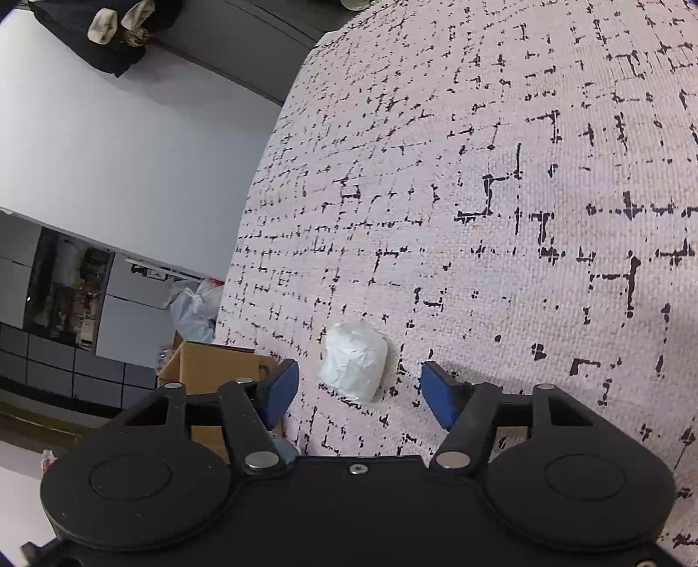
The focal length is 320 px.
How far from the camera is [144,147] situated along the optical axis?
104.4 centimetres

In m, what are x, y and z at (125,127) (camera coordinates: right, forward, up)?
(-0.965, 0.967, 0.665)

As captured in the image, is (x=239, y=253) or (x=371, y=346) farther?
(x=239, y=253)

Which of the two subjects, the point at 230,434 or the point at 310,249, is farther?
the point at 310,249

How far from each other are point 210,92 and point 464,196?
59.59 inches

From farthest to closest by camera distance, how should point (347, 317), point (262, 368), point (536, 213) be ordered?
point (262, 368)
point (347, 317)
point (536, 213)

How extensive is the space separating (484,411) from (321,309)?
19.2cm

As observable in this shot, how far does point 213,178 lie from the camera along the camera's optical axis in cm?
127.2

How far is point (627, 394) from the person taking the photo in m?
0.084

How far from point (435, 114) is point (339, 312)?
0.163 meters

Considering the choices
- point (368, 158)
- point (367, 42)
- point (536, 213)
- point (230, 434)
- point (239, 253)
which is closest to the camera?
point (230, 434)

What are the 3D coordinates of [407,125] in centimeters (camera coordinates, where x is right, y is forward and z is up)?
(3.8, 23.2, 12.7)

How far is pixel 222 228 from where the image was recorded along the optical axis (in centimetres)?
133.0

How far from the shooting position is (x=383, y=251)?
0.716 feet

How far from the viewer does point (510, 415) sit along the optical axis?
80 millimetres

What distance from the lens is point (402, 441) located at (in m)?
0.168

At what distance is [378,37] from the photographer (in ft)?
1.035

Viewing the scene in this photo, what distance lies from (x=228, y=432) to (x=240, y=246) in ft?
1.342

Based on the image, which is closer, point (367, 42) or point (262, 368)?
point (262, 368)

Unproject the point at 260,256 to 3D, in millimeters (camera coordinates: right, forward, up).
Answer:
(-122, 390, 39)

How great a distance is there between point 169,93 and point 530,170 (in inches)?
59.93

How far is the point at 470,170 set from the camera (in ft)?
0.573

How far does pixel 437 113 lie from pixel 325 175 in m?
0.133
